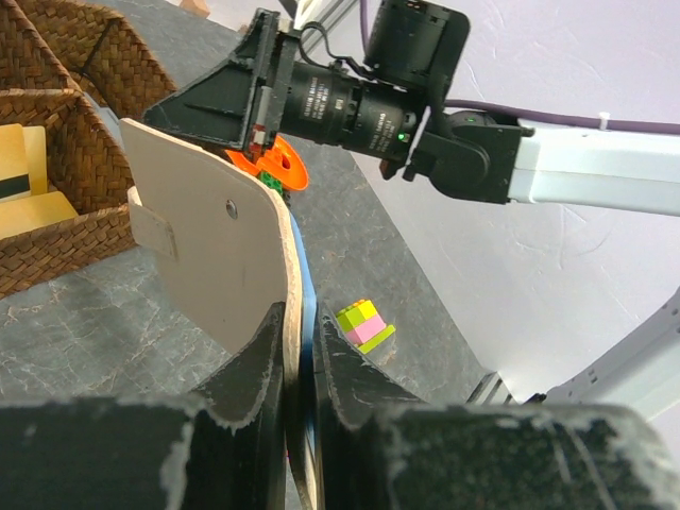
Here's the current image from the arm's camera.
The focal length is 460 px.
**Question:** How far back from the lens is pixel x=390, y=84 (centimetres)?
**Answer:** approx. 34.9 cm

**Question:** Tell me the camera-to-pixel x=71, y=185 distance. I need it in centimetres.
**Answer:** approx. 33.2 cm

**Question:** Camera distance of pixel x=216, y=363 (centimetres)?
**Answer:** approx. 37.3 cm

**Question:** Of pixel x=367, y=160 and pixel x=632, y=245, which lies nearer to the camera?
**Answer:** pixel x=632, y=245

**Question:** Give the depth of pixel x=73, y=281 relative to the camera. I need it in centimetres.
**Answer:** approx. 31.4 cm

